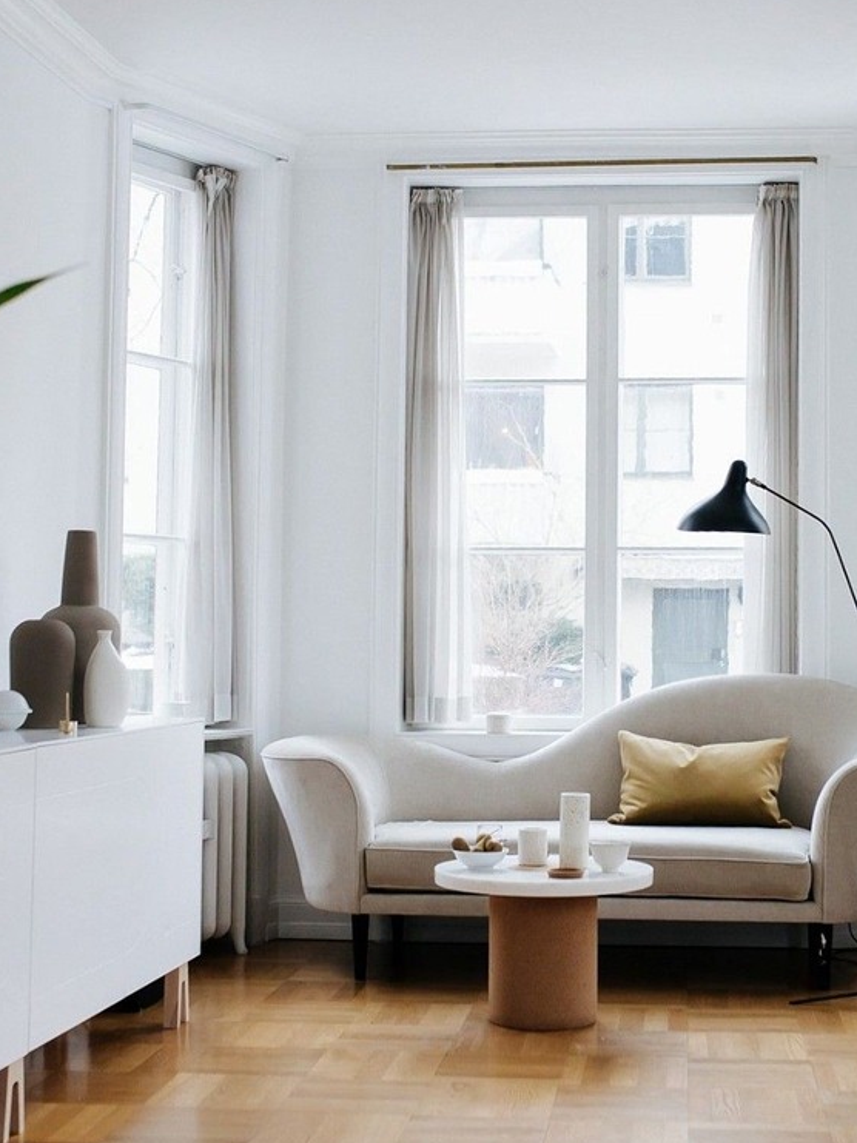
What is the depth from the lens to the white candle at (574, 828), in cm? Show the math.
Edge pixels: (575, 792), (574, 871)
Physical size across the view ≈ 22.2 cm
Apparent size = √((575 - 574)² + (871 - 792)²) = 79 px
Focal length ≈ 1590 px
Distance from the camera = focal length · physical size / apparent size = 1590 · 22.2 / 79 = 446.8 cm
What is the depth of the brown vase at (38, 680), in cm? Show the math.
Edge pixels: (42, 618), (42, 730)
Physical size across the view ≈ 28.6 cm
Apparent size = 730 - 618 = 112 px
Distance from the camera = focal length · physical size / apparent size = 1590 · 28.6 / 112 = 406.0 cm
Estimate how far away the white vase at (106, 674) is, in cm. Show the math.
Edge pixels: (106, 631), (106, 730)
Physical size across the view ≈ 25.8 cm
Apparent size = 730 - 631 = 99 px
Distance from the camera = focal length · physical size / apparent size = 1590 · 25.8 / 99 = 414.4 cm
